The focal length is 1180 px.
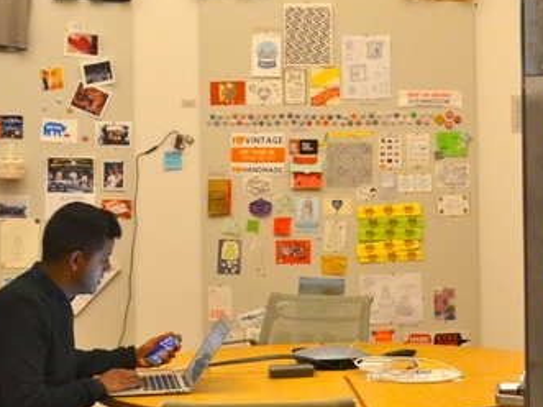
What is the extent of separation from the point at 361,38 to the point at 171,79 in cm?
91

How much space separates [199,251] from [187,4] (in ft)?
3.77

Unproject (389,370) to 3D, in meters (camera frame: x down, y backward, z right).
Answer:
(0.54, -3.79, 0.38)

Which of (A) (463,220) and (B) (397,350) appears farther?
(A) (463,220)

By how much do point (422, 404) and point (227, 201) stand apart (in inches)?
98.0

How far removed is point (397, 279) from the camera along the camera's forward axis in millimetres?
5529

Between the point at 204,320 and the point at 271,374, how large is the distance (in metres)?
1.82

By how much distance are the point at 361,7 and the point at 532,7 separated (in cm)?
363

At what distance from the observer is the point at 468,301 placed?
5518 mm

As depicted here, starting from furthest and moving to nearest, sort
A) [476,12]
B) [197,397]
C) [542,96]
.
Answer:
[476,12] > [197,397] > [542,96]

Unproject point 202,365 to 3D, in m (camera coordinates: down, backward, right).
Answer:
(0.48, -3.53, -0.20)

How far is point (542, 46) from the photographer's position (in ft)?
6.31

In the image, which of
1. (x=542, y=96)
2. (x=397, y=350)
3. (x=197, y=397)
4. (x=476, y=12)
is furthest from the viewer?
(x=476, y=12)

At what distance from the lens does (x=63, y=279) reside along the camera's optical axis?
136 inches

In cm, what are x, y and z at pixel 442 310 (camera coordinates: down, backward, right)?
(51, -553, 81)

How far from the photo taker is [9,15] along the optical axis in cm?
545

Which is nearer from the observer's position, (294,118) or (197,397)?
(197,397)

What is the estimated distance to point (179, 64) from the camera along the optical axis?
551 cm

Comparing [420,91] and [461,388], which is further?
[420,91]

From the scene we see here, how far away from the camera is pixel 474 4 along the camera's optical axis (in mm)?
5486

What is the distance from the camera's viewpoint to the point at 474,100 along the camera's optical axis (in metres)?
5.49

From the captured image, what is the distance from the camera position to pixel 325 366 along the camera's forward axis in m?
3.91

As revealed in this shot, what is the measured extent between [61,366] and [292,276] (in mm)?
2246
